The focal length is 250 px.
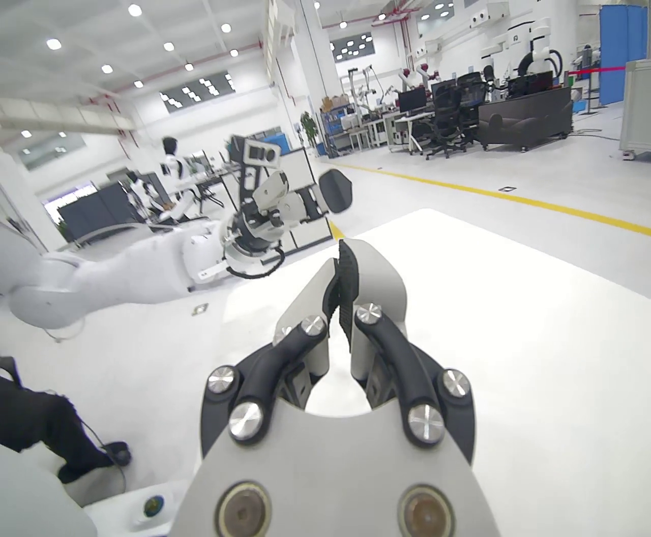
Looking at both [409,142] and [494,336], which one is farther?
[409,142]

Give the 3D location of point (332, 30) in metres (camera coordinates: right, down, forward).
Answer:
(0.112, -5.759, 5.751)

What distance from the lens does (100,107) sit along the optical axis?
517.3 cm

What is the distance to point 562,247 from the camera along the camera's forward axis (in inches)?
52.53

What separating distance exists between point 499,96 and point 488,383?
473.4 centimetres

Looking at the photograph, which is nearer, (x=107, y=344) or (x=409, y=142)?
(x=107, y=344)

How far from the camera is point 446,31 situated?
5530 millimetres

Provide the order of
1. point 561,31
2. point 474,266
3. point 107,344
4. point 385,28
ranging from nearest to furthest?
point 474,266 < point 107,344 < point 561,31 < point 385,28

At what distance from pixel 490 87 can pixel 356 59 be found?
4201 millimetres

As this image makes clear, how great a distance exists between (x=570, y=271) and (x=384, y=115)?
5.529 m

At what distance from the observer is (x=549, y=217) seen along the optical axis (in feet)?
5.296

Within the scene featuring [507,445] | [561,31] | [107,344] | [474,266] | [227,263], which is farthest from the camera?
[561,31]

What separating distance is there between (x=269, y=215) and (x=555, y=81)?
4688 millimetres

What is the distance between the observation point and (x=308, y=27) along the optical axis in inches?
189.64

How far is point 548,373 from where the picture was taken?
244 millimetres

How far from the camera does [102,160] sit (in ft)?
17.769

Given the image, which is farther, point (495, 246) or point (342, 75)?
point (342, 75)

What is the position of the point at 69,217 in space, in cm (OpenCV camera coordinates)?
(-360.0, -56.2, 304.1)

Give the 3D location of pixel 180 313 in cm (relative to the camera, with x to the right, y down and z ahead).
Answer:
(-142.7, 53.3, 226.8)

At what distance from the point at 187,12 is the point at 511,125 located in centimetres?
556.9

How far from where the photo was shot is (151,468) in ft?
3.384

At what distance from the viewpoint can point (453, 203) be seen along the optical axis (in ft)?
7.578

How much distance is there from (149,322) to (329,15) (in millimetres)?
7293
